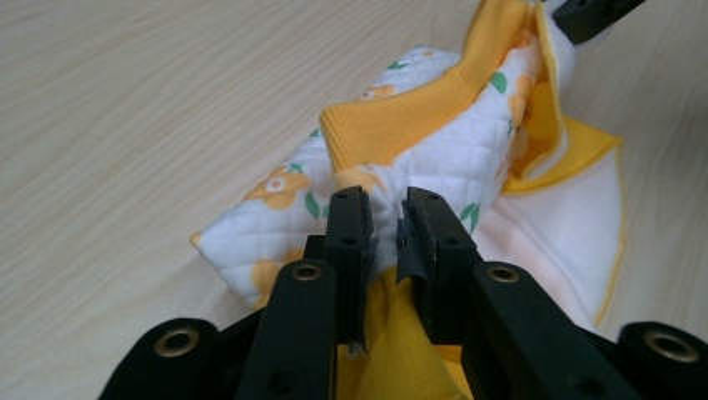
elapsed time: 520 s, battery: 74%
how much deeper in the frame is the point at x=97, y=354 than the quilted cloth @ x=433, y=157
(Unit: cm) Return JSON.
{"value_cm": 3.6}
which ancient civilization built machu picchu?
the inca
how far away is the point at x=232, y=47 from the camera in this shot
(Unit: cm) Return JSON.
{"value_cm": 26.2}
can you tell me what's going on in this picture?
a black gripper is holding a bunched-up piece of fabric on a light wood-look surface, with another black piece at the top right.
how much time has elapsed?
520 seconds have elapsed.
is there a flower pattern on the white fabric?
yes, it has flowers printed on it.
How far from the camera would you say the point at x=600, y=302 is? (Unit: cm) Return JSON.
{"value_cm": 17.7}
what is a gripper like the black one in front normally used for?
it's used for grabbing and holding things.
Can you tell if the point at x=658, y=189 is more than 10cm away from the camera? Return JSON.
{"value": true}
